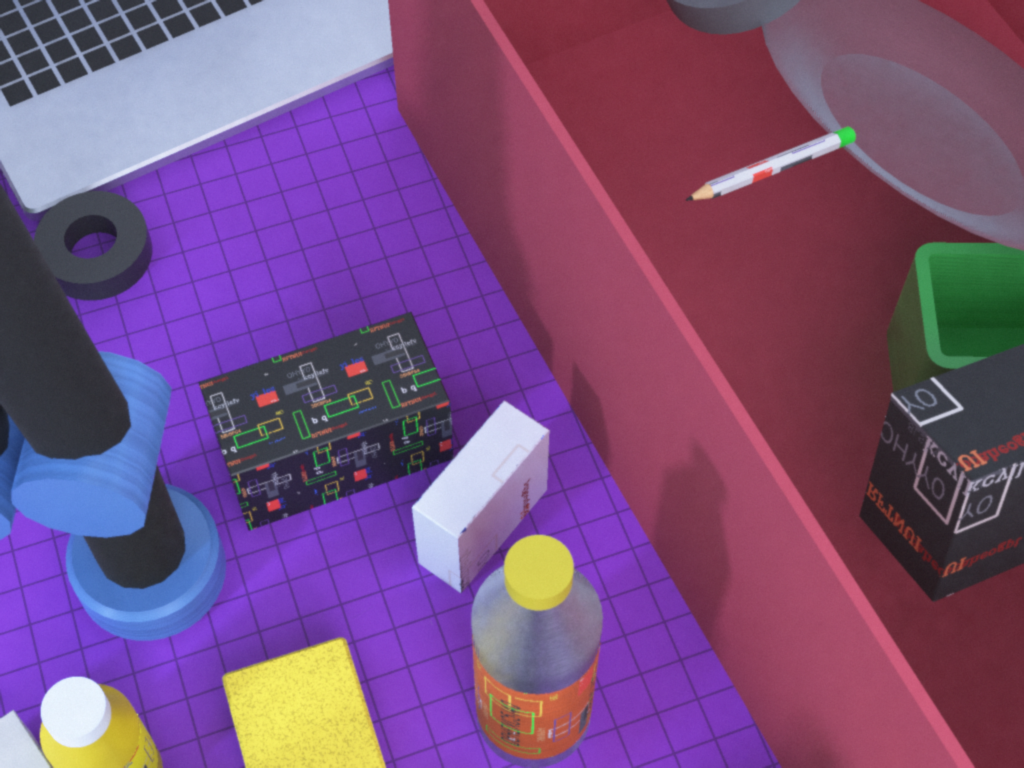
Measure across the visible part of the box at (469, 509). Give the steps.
Physical span: about 10.5 cm
Endpoints: (423, 566), (540, 424)
Span in the image = sqrt((540 - 423)^2 + (566 - 424)^2) = 184 px
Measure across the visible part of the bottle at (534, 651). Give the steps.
Physical span: about 5.7 cm
Endpoints: (473, 651), (598, 651)
Span in the image = 598 - 473 = 125 px
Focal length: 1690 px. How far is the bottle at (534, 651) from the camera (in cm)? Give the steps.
Depth = focal length * physical span / span in the image = 1690 * 5.7 / 125 = 77.1 cm
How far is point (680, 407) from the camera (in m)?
0.798
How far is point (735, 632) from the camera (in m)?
0.861
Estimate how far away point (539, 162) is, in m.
0.852
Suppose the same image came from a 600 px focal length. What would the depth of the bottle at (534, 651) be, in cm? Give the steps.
Depth = focal length * physical span / span in the image = 600 * 5.7 / 125 = 27.4 cm
